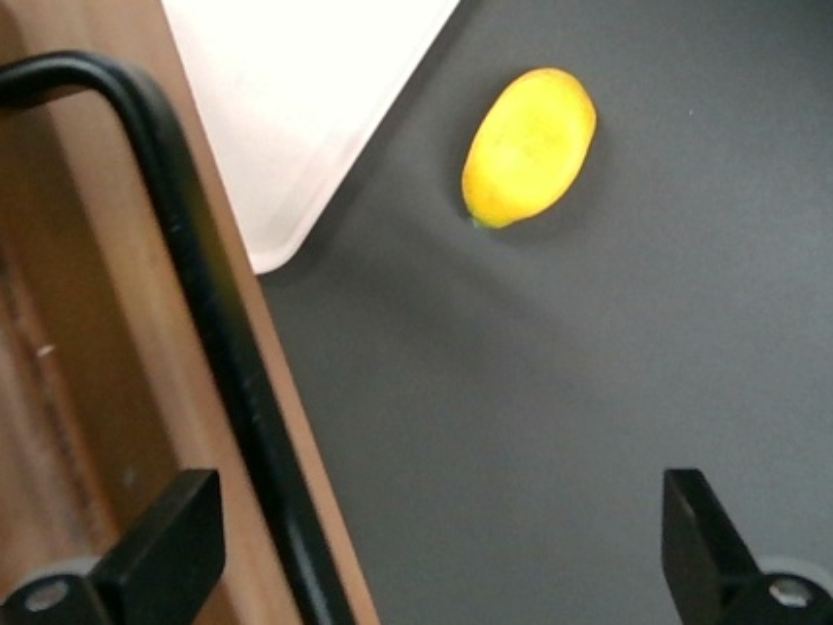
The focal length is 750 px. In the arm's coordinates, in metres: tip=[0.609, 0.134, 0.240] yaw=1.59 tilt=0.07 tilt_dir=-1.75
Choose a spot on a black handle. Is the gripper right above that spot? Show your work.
Black handle: at (47, 78)
Going straight down, the gripper lands at: (498, 268)
Gap right in the image ≈ -0.077 m
Gap up in the image ≈ 0.085 m
Image right, in the arm's axes = (cos(yaw), sin(yaw)) = (cos(1.59), sin(1.59)) = (-0.019, 1.000)
Image up, in the arm's axes = (-sin(yaw), cos(yaw)) = (-1.000, -0.019)
Move = gap right × image right + gap up × image up = -0.077 × (-0.019, 1.000) + 0.085 × (-1.000, -0.019) = (-0.084, -0.079) m
Goal = tip + move = (0.609, 0.134) + (-0.084, -0.079) = (0.525, 0.055) m
Distance to move = √((-0.084)² + (-0.079)²) = 0.115 m
Lined up (within 0.02 m)? 0.115 ≥ 0.02, so no
